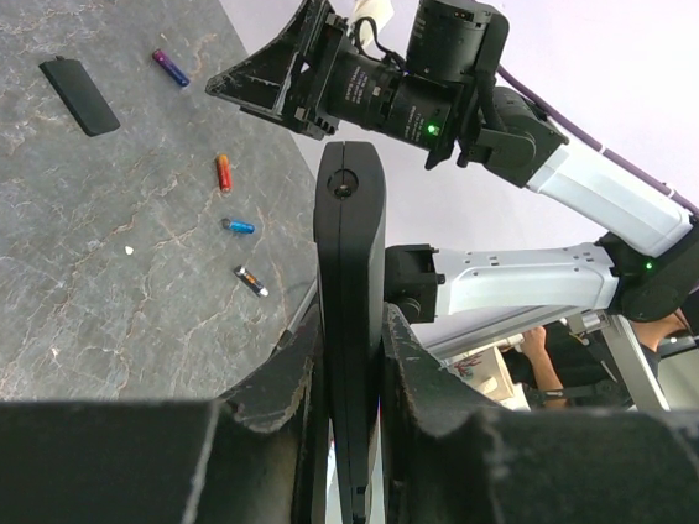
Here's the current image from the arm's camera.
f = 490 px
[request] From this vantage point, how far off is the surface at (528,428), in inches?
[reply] 1.3
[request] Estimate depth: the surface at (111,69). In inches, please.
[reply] 16.1
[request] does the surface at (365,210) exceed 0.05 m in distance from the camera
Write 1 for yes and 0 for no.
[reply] 1
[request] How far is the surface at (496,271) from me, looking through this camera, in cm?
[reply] 51.1
